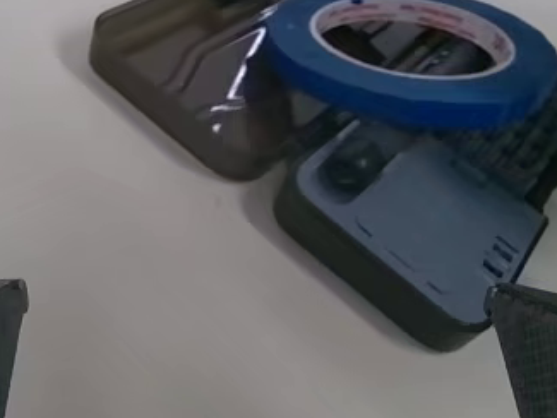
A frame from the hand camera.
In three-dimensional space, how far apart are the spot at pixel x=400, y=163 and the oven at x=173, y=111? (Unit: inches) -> I can't see the oven here.
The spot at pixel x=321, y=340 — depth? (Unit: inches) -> 8 inches
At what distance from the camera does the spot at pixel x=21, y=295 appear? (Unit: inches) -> 4 inches
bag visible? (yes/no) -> no
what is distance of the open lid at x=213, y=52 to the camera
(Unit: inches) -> 10 inches
